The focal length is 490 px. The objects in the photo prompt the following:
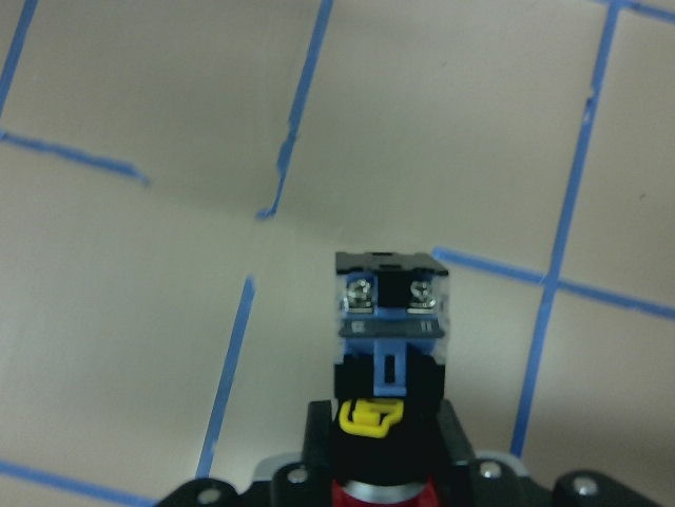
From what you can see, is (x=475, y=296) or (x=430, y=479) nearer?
(x=430, y=479)

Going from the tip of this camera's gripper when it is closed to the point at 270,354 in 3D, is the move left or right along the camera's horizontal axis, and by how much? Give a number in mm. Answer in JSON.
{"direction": "left", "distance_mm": 69}

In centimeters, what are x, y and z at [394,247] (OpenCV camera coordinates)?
(4.5, -0.6, 40.2)

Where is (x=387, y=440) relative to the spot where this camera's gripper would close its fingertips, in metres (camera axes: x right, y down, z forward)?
(0.000, -0.010, -0.035)

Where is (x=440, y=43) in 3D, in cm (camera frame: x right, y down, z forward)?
(8.5, -17.9, 41.4)

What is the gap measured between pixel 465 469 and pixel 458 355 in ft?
0.956

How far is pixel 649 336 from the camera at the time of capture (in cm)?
40.3

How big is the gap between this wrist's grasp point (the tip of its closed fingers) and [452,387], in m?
0.254

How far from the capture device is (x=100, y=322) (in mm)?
392

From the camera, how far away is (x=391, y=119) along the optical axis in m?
0.409

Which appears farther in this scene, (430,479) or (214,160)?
(214,160)

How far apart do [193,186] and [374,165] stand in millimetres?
150

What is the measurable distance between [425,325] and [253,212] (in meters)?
0.297

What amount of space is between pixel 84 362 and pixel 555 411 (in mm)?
381

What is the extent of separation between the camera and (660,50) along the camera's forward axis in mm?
419

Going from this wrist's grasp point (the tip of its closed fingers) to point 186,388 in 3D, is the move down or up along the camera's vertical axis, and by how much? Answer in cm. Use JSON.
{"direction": "down", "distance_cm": 4.8}

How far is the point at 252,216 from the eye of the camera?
15.79 inches

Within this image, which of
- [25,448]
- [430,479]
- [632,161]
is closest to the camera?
[430,479]

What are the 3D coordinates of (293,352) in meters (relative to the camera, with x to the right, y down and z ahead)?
(-0.038, 0.078, 0.395)

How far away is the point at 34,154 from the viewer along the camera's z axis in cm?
39.9

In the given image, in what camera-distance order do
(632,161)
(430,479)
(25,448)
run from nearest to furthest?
(430,479), (25,448), (632,161)

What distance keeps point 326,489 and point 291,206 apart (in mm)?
309

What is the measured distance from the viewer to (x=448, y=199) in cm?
40.6

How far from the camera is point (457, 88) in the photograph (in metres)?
0.412

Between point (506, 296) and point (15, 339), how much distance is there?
0.398m

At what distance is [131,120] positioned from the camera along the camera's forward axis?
1.323 ft
